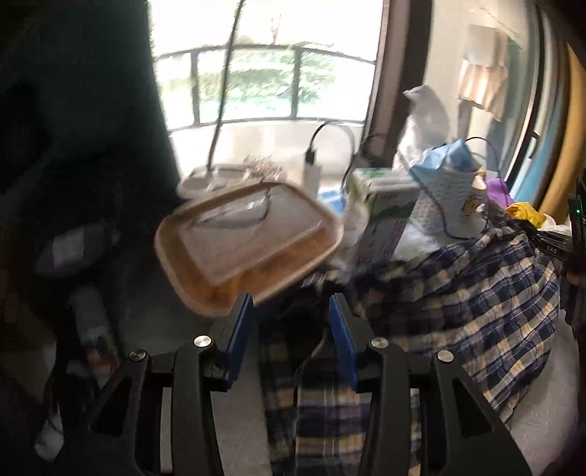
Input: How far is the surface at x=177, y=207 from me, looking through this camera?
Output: 20.1 centimeters
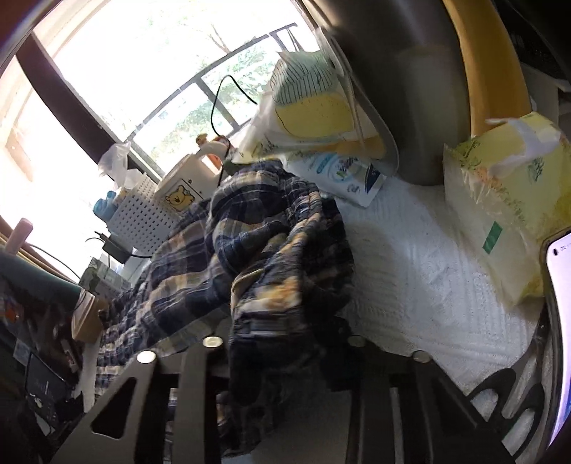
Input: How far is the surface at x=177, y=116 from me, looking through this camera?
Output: 145.8 centimeters
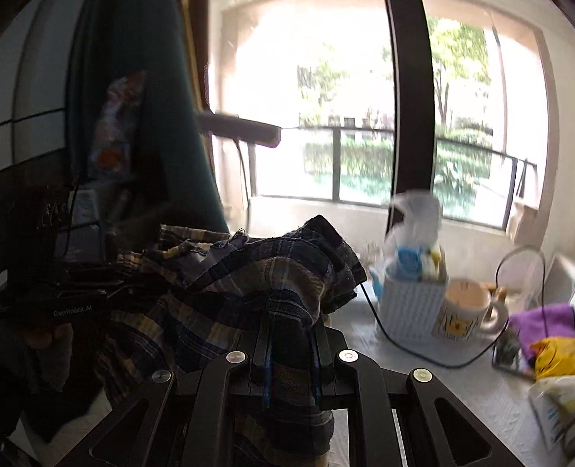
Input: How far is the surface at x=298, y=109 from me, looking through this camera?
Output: 175.5 centimeters
